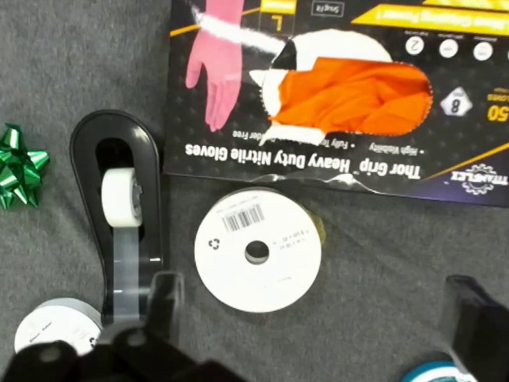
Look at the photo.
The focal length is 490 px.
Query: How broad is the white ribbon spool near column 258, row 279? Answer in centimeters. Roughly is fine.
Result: about 10 centimeters
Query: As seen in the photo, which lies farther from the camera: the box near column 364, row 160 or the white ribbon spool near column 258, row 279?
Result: the white ribbon spool
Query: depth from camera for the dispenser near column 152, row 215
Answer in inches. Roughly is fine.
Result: about 14 inches
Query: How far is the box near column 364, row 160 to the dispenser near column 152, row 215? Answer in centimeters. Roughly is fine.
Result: about 15 centimeters
